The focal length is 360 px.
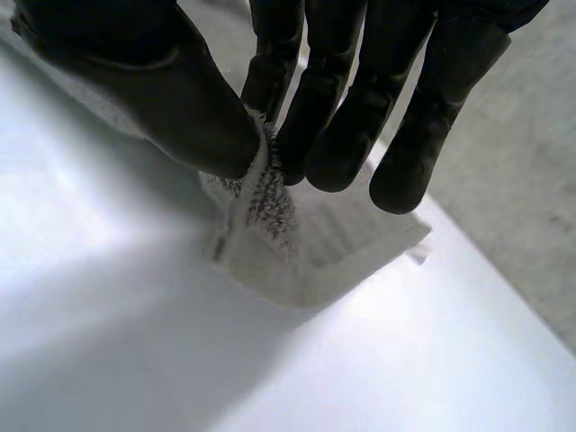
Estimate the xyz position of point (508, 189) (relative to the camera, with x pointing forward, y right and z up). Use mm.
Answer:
(545, 346, 37)

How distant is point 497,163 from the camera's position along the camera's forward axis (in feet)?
1.786

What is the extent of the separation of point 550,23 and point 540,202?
24.5cm

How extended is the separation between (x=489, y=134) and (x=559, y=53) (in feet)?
0.423

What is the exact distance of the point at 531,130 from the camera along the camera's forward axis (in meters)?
0.512

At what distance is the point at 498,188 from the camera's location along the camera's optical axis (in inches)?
21.74

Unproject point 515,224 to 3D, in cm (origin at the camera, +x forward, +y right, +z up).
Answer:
(55.1, 36.1, -1.8)

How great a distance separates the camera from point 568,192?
1.658 ft

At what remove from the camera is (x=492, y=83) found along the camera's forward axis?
0.523m

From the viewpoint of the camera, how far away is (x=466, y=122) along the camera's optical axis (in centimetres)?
55.4

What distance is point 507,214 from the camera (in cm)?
55.3

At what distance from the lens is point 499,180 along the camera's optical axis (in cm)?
54.9

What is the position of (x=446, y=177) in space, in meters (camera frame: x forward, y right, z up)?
(0.588, 0.270, 0.059)

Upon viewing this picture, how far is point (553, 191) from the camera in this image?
0.515 meters
